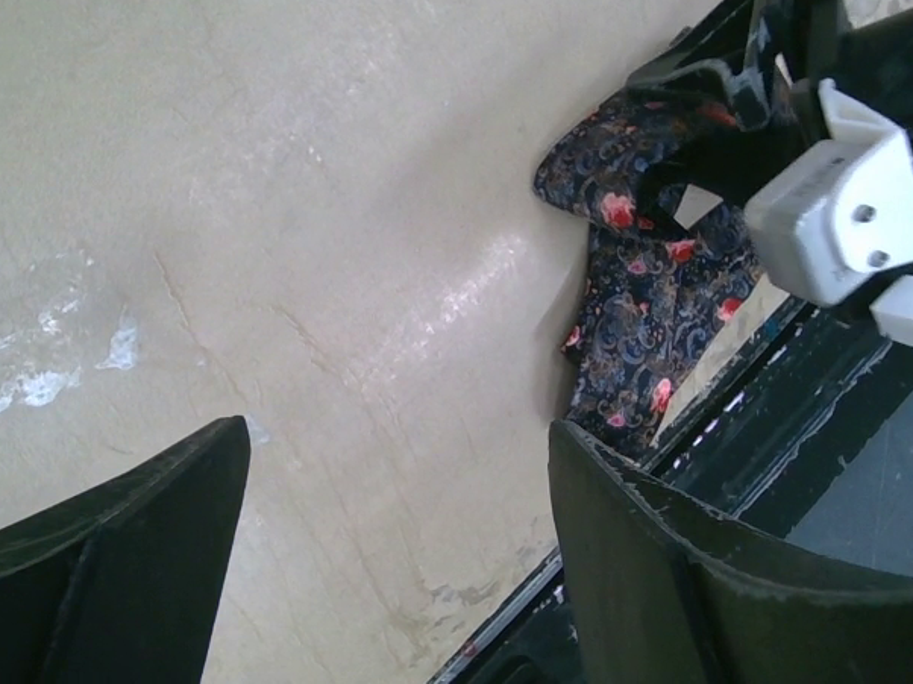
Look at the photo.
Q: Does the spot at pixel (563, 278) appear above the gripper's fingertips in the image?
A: Yes.
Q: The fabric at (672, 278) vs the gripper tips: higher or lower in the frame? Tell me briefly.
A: In the frame, the fabric at (672, 278) appears higher than the gripper tips.
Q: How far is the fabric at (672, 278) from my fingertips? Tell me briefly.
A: I'd put it at 0.274 m.
